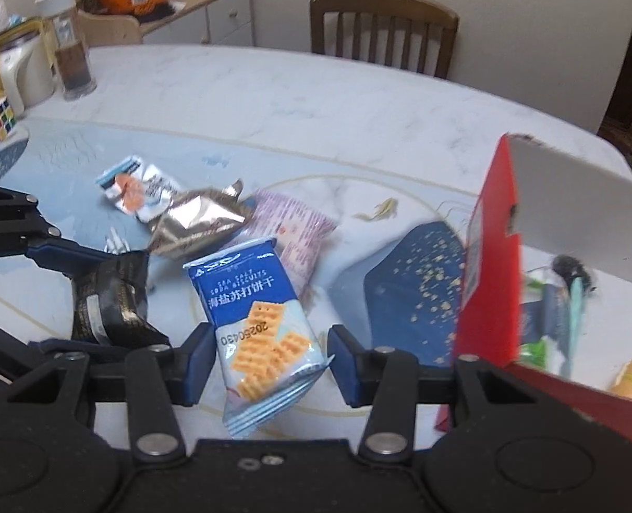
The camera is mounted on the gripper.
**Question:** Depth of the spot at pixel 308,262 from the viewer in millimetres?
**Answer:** 295

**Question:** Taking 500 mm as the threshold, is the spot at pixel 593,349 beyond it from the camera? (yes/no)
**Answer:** no

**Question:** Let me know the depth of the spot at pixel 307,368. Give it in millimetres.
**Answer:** 132

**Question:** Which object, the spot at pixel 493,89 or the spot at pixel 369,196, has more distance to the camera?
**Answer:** spot at pixel 493,89

